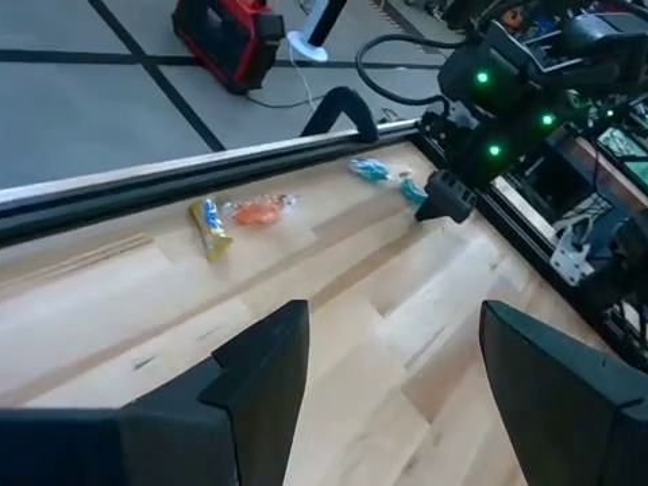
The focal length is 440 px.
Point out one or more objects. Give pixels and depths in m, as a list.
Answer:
- black rail [128,182]: 0.346 m
- orange candy [261,209]: 0.403 m

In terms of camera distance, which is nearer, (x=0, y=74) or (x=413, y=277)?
(x=413, y=277)

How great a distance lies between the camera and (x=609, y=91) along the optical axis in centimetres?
38.4

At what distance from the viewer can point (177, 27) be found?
2162 millimetres

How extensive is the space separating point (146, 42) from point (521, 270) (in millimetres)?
2040

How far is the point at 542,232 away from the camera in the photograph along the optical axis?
0.67m

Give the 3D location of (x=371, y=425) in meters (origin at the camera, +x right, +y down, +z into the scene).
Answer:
(0.036, 0.138, 0.326)

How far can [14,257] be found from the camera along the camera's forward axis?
0.28 meters

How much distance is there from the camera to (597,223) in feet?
4.76

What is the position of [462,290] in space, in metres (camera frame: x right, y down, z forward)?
(0.161, 0.056, 0.495)

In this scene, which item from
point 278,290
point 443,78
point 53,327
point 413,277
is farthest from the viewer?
point 413,277

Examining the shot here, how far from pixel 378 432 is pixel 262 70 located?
80.17 inches

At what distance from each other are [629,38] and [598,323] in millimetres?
399

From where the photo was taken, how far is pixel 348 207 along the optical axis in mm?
490

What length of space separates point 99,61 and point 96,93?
21.3 centimetres

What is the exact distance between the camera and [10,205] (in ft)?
0.94

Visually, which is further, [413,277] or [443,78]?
[413,277]

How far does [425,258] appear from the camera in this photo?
501mm
